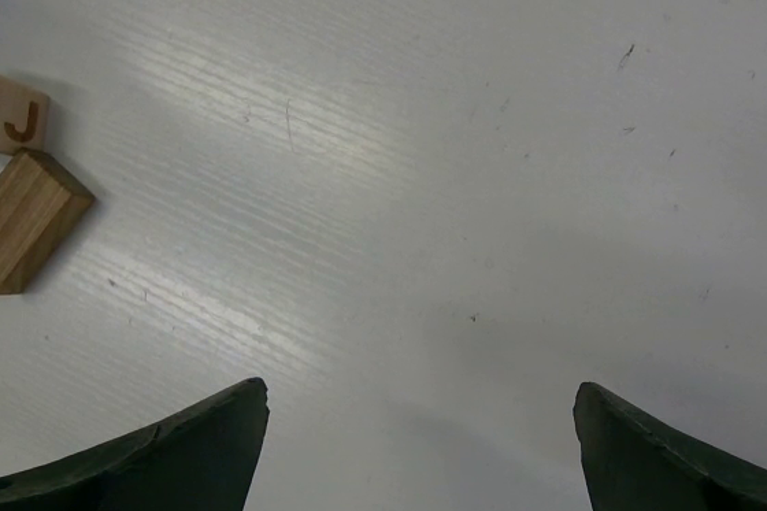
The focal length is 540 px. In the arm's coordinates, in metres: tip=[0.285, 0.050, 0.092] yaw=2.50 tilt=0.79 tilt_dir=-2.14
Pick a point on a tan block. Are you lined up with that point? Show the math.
Tan block: at (18, 108)
Going straight down, the gripper lands at: (444, 350)
Gap right in the image ≈ -0.175 m
Gap up in the image ≈ 0.102 m
Image right, in the arm's axes = (cos(yaw), sin(yaw)) = (cos(2.50), sin(2.50)) = (-0.801, 0.598)
Image up, in the arm's axes = (-sin(yaw), cos(yaw)) = (-0.598, -0.801)
Move = gap right · image right + gap up · image up = -0.175 · (-0.801, 0.598) + 0.102 · (-0.598, -0.801) = (0.079, -0.186) m
New position = tip + move = (0.285, 0.050) + (0.079, -0.186) = (0.364, -0.136) m
Length of the move = √(0.079² + (-0.186)²) = 0.202 m
Lined up (within 0.02 m)? 0.202 ≥ 0.02, so no
